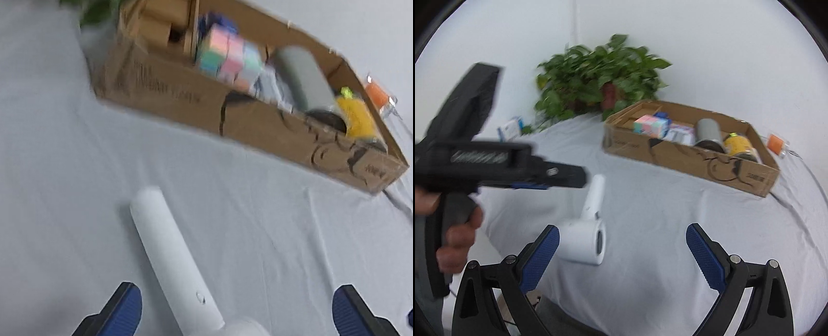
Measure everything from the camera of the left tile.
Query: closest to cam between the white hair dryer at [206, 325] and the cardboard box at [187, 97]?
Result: Pretty sure it's the white hair dryer.
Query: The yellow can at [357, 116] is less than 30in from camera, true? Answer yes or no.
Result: Yes
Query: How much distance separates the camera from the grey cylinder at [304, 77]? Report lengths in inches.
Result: About 15in from the camera.
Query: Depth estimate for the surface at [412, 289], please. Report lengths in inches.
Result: About 13in from the camera.
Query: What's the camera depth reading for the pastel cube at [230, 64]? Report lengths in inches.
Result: Roughly 11in.
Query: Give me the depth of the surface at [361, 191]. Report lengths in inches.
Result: It's about 16in away.
